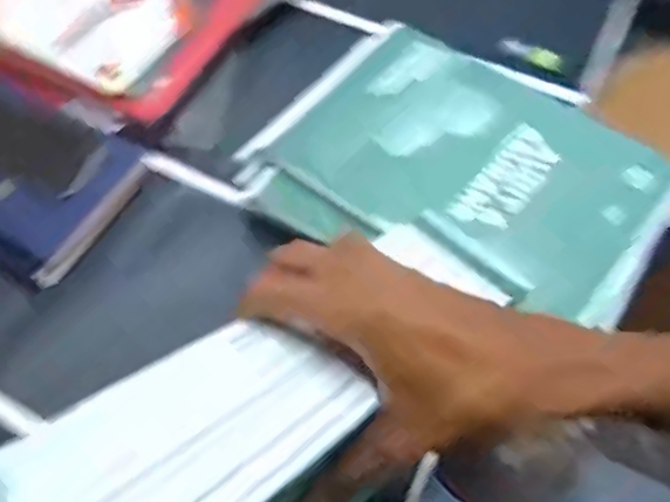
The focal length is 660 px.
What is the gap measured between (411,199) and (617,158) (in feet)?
0.62

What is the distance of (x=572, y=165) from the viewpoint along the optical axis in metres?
0.62

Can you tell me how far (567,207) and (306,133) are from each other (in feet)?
0.78

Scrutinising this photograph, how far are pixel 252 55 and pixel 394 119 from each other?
251 millimetres

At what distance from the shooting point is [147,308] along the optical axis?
22.74 inches

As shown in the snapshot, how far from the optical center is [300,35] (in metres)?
0.81

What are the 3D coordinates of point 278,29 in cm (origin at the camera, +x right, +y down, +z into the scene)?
(-7.0, -26.8, 80.2)

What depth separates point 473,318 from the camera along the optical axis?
0.980ft

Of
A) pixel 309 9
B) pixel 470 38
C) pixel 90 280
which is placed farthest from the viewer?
pixel 470 38

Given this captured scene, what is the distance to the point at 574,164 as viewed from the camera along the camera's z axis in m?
0.62

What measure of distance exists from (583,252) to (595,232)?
2.2 centimetres

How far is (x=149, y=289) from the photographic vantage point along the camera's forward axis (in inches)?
22.96

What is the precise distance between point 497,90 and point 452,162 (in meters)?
0.10

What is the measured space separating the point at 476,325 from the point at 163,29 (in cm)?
56.3

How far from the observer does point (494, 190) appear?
60.5 cm

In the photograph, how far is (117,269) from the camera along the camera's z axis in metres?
0.57

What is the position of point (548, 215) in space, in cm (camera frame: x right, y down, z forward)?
(18.0, -3.0, 60.0)

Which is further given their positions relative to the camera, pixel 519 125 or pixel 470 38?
pixel 470 38

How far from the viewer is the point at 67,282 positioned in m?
0.57

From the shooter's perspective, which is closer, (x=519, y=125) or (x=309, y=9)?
(x=519, y=125)

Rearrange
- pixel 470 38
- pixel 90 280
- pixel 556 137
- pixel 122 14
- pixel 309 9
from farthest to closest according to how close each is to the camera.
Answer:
pixel 470 38 > pixel 309 9 > pixel 122 14 > pixel 556 137 > pixel 90 280

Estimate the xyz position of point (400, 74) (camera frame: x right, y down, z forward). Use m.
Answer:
(0.062, -0.175, 0.670)

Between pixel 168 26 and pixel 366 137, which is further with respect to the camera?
pixel 168 26
